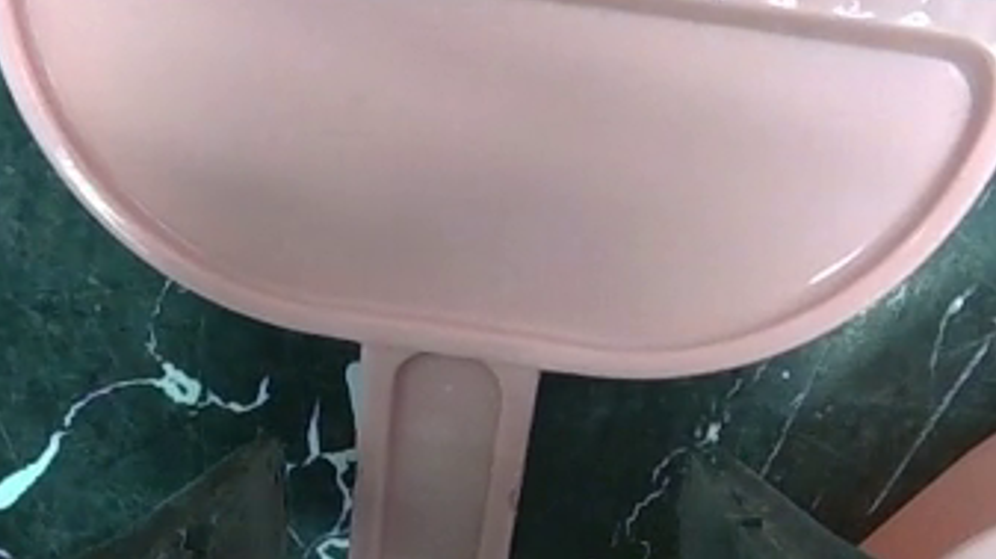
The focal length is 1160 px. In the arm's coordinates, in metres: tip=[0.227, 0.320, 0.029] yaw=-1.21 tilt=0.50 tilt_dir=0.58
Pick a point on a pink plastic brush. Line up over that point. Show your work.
Pink plastic brush: pixel (518, 107)
Going straight down, the gripper lands at: (479, 469)
Offset right in the image ~ 0.004 m
Offset up in the image ~ 0.047 m
Image right, in the arm's axes = (cos(yaw), sin(yaw)) = (cos(-1.21), sin(-1.21)) = (0.353, -0.936)
Image up, in the arm's axes = (-sin(yaw), cos(yaw)) = (0.936, 0.353)
Move = offset right * image right + offset up * image up = 0.004 * (0.353, -0.936) + 0.047 * (0.936, 0.353) = (0.045, 0.013) m
New position = tip + move = (0.227, 0.320) + (0.045, 0.013) = (0.272, 0.333) m
Length of the move = sqrt(0.045**2 + 0.013**2) = 0.047 m
Lined up before the move (within 0.02 m)? 0.047 >= 0.02, so no
